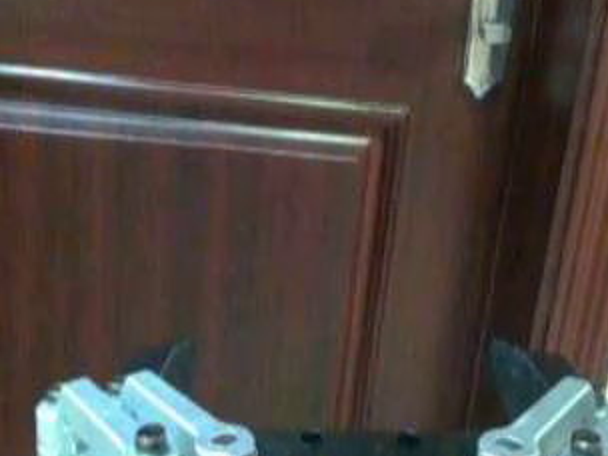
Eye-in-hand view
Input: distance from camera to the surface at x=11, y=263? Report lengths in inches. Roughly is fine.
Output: 25 in
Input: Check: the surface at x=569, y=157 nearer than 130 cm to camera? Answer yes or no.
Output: Yes
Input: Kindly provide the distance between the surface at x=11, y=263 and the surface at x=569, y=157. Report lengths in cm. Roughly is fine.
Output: 53 cm
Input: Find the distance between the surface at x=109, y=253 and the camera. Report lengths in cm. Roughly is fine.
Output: 65 cm
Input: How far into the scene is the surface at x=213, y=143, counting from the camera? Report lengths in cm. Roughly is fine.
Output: 62 cm
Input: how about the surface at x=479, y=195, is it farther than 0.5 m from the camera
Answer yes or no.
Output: Yes
